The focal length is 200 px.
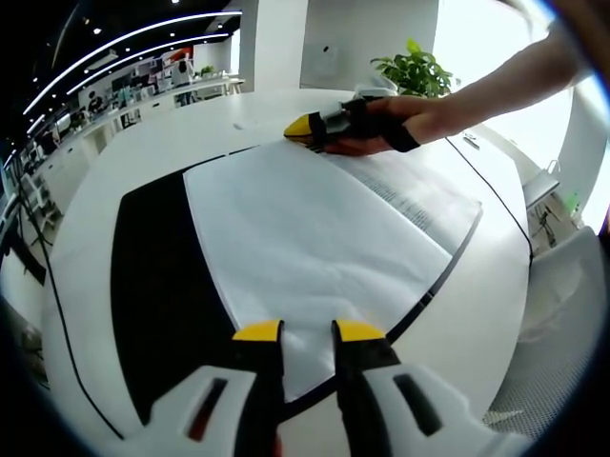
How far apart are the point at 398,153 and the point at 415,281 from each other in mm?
272

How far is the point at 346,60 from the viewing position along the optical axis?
2138 millimetres

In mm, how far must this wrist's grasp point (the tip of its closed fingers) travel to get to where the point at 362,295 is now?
44

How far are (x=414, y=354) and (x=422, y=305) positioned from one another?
0.043 m

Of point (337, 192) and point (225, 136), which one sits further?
point (225, 136)

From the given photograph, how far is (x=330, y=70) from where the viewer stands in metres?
2.423

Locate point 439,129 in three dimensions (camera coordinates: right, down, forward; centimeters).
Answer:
(16.2, -12.2, 18.5)

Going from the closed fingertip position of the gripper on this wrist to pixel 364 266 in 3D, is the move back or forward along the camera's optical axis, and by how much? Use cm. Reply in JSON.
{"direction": "forward", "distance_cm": 4.1}

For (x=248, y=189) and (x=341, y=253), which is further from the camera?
(x=248, y=189)

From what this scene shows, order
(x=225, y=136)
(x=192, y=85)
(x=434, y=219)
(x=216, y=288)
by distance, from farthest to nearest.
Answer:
(x=192, y=85) > (x=225, y=136) > (x=434, y=219) > (x=216, y=288)

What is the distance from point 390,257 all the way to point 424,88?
0.763 meters

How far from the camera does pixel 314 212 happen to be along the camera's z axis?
0.196 meters

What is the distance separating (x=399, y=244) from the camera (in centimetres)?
17.2

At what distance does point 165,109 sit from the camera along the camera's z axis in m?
1.413

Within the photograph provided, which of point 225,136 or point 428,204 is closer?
point 428,204

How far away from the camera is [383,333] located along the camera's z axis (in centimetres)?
11.9

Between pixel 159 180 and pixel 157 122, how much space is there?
51.7 centimetres

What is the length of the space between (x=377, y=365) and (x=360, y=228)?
0.434ft

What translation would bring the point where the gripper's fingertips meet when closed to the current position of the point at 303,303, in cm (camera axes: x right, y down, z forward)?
(-0.6, -0.6, 1.8)

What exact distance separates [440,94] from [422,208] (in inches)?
26.99

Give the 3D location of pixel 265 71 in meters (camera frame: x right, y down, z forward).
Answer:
(-0.564, -2.085, 2.037)

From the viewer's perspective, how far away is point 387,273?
0.151 metres

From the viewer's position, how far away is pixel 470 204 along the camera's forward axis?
232 millimetres

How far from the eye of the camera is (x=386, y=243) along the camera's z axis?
172mm

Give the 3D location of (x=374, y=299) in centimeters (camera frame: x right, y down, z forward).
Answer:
(4.9, 5.3, 13.6)

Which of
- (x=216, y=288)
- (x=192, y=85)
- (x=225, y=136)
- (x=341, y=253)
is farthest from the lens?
(x=192, y=85)

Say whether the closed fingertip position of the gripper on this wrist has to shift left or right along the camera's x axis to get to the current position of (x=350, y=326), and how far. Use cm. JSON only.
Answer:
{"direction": "right", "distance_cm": 2.0}
